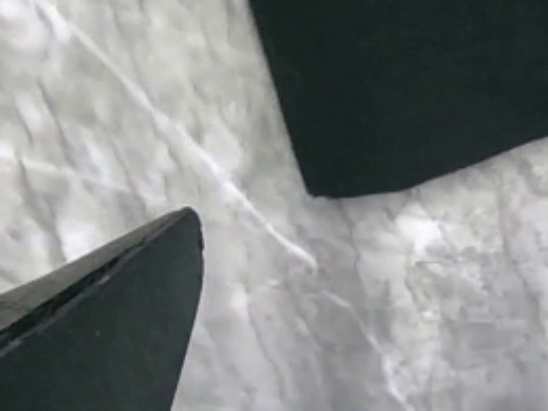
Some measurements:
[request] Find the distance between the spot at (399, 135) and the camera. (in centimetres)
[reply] 20.7
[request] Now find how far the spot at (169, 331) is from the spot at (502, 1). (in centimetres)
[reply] 11.4
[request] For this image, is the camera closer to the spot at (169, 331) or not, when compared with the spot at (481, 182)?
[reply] Yes.
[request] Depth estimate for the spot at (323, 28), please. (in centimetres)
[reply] 19.9
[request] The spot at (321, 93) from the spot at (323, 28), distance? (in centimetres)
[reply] 1.6
